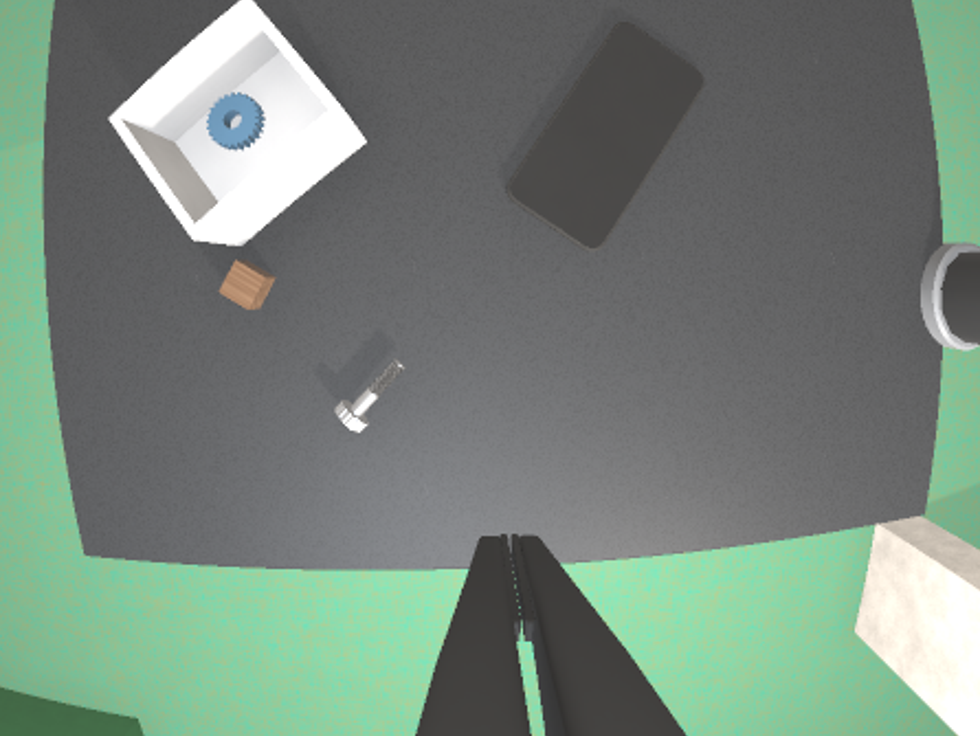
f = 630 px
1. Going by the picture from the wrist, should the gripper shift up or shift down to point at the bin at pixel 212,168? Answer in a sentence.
That's a move up.
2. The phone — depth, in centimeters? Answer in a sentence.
Its depth is about 39.9 cm.
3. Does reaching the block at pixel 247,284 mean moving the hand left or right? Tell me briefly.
The block at pixel 247,284? left.
